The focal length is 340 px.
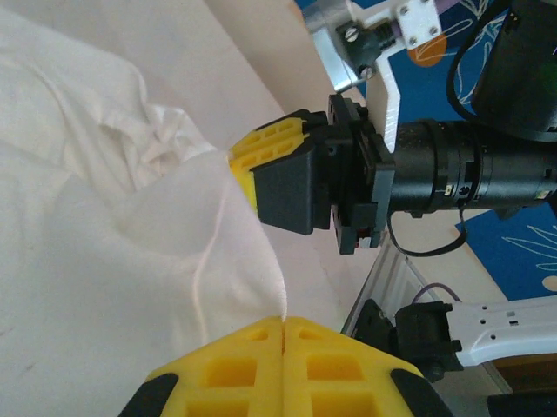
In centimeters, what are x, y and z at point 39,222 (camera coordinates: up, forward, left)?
(-1.2, 28.0, 19.8)

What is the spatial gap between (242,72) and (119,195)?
0.394 meters

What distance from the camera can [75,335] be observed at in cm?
27.8

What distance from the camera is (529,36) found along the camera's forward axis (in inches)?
6.00

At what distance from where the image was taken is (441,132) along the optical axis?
19.6cm

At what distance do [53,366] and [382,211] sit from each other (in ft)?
0.886

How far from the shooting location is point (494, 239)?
0.651m

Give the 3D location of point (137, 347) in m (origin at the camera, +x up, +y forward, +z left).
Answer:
(-0.124, 0.301, 0.125)

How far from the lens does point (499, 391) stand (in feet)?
2.482

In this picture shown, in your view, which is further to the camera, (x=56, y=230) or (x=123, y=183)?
(x=123, y=183)

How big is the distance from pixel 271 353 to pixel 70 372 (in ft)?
0.892

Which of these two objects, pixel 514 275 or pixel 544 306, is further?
pixel 514 275

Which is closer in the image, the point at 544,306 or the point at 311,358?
the point at 311,358

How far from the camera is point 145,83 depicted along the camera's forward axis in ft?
1.496

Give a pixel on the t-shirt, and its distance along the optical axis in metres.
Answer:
(104,243), 0.304 metres

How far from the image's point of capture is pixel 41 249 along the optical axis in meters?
0.278

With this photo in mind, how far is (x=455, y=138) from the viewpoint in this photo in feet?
0.645

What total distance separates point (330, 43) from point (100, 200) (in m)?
0.256
